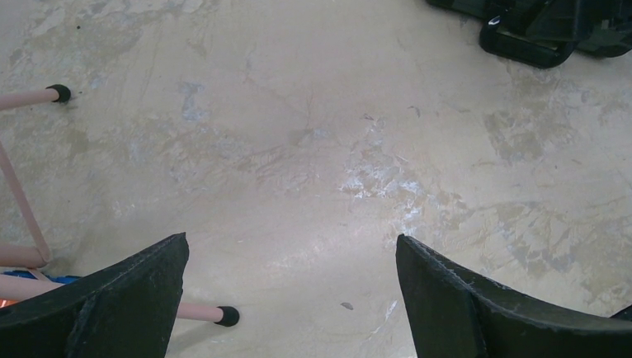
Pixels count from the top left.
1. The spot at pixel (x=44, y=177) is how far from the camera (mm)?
383 mm
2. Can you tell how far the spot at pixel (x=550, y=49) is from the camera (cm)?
52.4 cm
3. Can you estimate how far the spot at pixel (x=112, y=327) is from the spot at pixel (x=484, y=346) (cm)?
8.9 cm
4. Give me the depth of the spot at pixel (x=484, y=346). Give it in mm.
76 mm
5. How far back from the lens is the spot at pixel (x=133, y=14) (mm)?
463 mm
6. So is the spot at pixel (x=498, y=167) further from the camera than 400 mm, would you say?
yes
